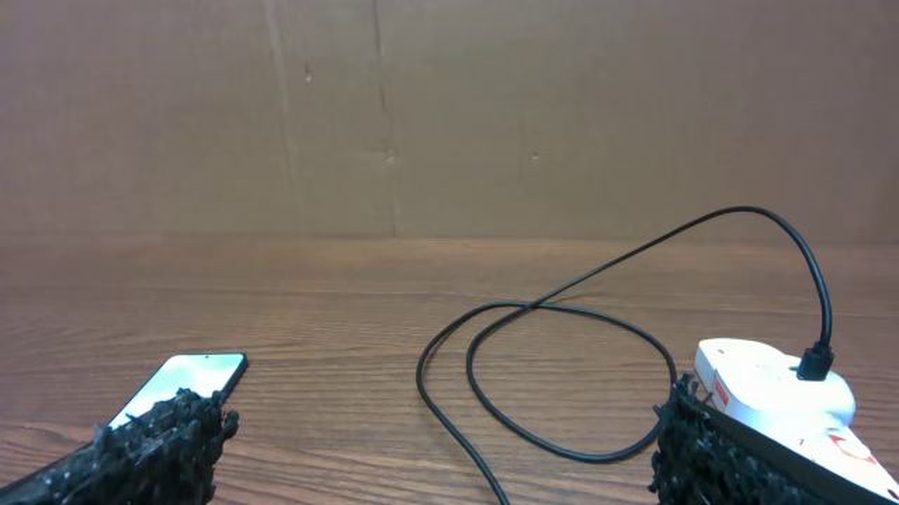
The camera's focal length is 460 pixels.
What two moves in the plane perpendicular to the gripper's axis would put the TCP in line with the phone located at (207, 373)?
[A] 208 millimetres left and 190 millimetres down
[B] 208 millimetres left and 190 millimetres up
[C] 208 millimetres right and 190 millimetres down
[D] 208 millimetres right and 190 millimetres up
A
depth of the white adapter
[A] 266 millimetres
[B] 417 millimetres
A
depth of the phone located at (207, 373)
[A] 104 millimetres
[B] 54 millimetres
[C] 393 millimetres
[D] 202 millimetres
C
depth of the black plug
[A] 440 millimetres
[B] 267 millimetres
B
